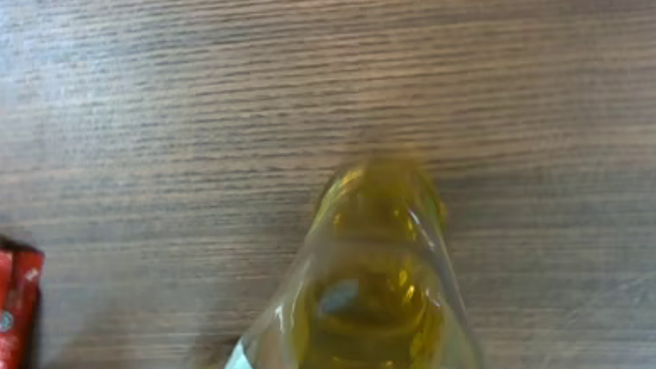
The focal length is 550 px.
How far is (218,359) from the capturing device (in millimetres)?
221

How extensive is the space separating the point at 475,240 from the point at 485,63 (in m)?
0.062

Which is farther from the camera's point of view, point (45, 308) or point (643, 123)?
point (45, 308)

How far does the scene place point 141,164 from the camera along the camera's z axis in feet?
0.678

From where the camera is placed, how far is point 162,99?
0.200 metres

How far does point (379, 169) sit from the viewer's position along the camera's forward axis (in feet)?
0.642

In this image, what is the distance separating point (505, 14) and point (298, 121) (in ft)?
0.256

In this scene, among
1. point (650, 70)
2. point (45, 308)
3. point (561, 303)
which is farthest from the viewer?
point (45, 308)

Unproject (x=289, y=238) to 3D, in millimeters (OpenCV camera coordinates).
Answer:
(-14, 20, 206)

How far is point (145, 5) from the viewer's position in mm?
194

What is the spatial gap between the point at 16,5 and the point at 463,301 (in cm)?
19.2

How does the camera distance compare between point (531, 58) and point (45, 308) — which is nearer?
point (531, 58)

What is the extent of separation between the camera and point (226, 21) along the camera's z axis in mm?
192

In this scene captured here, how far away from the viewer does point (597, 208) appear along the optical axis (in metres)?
0.189

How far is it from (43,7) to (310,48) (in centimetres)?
9.5

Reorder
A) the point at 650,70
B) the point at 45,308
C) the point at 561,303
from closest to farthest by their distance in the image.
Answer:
the point at 650,70, the point at 561,303, the point at 45,308

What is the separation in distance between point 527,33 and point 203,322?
0.160m

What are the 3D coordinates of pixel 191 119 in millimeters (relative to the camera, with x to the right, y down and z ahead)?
(-49, -23, 201)

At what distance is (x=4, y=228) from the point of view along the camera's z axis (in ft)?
0.721

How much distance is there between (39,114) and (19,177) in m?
0.027

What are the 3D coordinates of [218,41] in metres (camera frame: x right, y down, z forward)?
(-0.037, -0.049, 0.194)

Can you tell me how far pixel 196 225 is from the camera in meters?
0.209
